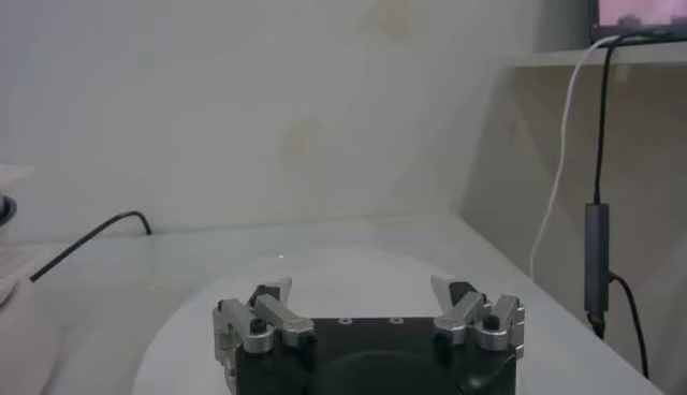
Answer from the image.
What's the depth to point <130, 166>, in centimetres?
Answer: 55 cm
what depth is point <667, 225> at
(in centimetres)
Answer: 72 cm
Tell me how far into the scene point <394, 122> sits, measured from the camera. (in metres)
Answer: 0.59 m
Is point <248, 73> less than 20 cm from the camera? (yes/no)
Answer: No
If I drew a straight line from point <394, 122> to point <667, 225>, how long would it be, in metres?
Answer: 0.62 m
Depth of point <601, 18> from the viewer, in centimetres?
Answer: 53 cm
